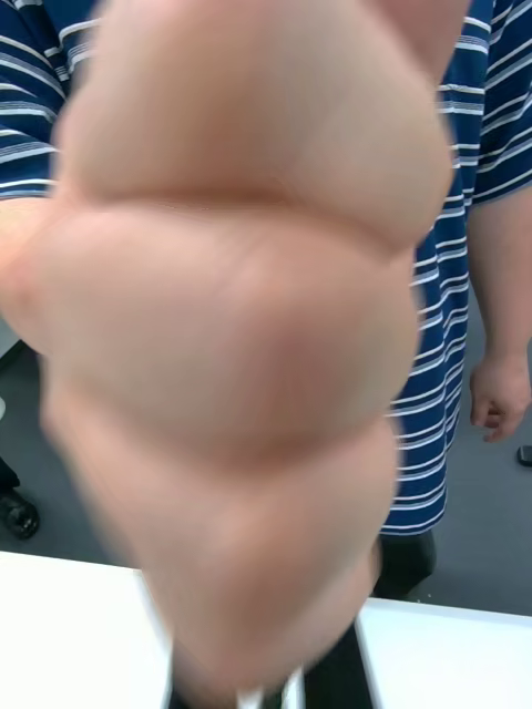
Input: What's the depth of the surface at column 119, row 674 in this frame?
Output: 463 millimeters.
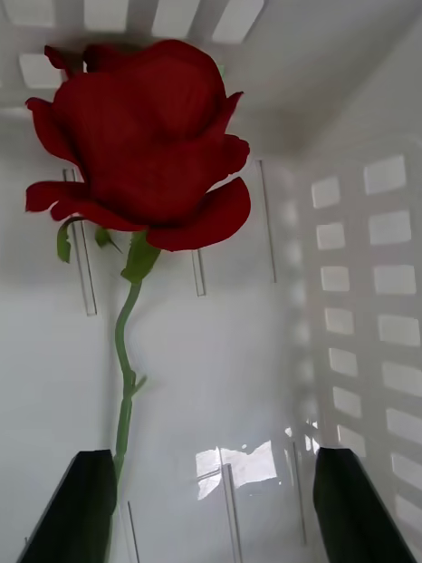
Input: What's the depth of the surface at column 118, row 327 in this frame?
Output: 191 millimeters.
